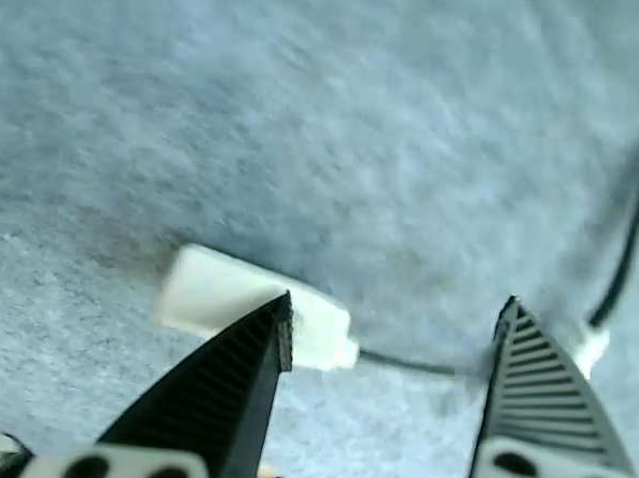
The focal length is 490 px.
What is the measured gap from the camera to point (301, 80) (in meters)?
0.101

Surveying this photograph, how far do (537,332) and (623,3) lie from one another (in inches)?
2.58

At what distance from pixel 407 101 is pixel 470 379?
112mm

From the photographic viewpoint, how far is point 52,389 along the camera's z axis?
214mm

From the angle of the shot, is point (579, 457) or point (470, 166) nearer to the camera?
point (579, 457)

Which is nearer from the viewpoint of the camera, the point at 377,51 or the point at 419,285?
the point at 377,51

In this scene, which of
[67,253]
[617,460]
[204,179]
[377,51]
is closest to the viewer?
[617,460]

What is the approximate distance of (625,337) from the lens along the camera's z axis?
0.486 ft

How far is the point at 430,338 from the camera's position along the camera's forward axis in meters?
0.159

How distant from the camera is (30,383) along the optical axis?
21.3cm

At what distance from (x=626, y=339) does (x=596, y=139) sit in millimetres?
77

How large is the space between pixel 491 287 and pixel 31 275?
0.470 feet

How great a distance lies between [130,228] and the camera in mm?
138

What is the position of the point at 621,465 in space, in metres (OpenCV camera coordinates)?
(0.046, 0.034, 0.073)

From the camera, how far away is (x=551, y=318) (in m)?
0.145

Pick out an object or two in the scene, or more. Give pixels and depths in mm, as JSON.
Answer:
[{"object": "white socket block", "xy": [214, 295], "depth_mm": 150}, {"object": "plug", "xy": [591, 348], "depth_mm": 141}]

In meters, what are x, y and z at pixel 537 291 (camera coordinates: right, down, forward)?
(0.061, 0.015, 0.138)

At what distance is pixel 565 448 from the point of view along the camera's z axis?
0.077m
